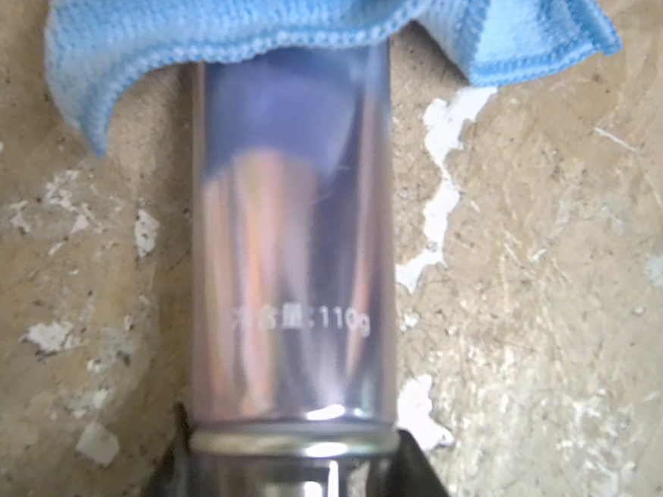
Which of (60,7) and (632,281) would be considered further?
(632,281)

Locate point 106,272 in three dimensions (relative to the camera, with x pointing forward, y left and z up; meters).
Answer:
(0.107, 0.048, -0.004)

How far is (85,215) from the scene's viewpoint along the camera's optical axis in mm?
108

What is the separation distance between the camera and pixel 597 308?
13.2 cm

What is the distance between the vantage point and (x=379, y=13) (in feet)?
0.279

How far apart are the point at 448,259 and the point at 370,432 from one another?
51 mm

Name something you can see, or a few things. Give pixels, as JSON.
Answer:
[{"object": "shiny lilac plastic toothpaste tube", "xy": [293, 231]}]

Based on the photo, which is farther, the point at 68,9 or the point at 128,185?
the point at 128,185

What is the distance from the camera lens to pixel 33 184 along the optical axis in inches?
4.17

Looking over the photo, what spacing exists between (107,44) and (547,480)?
126mm

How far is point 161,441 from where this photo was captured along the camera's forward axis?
0.106 m

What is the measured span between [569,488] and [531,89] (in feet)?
0.296

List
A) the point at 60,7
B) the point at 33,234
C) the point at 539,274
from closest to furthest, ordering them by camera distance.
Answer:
the point at 60,7, the point at 33,234, the point at 539,274

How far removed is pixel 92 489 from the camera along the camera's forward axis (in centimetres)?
10.2

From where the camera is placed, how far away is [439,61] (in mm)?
133

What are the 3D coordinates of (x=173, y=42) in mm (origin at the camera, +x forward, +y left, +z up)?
(86, 28, 34)

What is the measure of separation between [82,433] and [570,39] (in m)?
0.144

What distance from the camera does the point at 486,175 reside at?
0.131 metres
